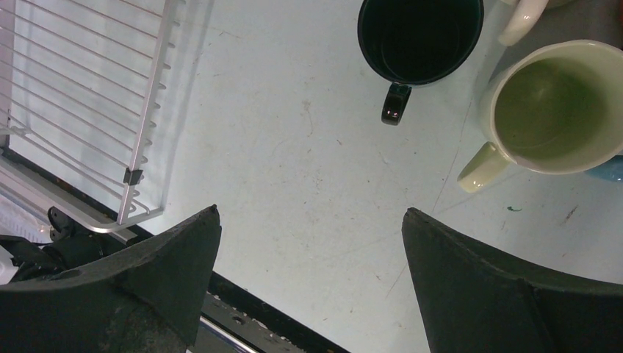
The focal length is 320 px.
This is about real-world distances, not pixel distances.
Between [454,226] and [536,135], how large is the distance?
115 mm

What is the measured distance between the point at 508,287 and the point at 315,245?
0.33 m

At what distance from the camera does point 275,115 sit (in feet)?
1.23

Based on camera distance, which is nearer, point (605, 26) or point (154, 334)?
point (154, 334)

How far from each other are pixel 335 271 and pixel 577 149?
10.51 inches

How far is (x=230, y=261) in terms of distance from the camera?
1.440 ft

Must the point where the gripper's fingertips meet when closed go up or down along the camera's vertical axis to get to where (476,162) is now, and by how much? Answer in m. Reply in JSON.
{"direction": "up", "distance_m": 0.029}

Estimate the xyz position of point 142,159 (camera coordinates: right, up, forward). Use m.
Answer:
(-0.207, 0.021, 0.380)

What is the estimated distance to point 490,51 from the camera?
11.42 inches

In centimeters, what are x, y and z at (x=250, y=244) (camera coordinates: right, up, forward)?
(-8.5, -9.0, 42.2)

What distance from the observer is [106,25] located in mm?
431

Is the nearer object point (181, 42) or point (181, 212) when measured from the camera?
point (181, 42)

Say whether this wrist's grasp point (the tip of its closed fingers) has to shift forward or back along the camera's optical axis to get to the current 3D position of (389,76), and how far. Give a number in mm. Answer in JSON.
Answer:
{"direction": "forward", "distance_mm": 96}

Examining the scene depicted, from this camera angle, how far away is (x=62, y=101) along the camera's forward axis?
0.49m

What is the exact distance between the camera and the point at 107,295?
6.7 cm

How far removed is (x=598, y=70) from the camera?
8.70 inches

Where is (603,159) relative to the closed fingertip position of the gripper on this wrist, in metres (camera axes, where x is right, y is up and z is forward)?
(0.192, 0.028, 0.056)

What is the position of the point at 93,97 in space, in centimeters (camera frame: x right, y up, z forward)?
(-32.7, 11.8, 46.5)

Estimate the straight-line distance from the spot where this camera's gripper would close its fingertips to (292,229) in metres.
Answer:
0.25

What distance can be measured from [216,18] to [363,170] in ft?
0.82

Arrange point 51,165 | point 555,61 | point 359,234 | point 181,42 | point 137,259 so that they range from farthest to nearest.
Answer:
point 51,165 → point 181,42 → point 359,234 → point 555,61 → point 137,259

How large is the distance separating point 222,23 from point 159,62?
9.0 centimetres

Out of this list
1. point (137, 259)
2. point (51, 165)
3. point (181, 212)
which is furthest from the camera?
point (51, 165)

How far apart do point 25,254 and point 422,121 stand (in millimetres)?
513

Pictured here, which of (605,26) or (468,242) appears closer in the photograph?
(468,242)

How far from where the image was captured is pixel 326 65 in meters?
0.34

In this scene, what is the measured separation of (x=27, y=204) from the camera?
0.56 meters
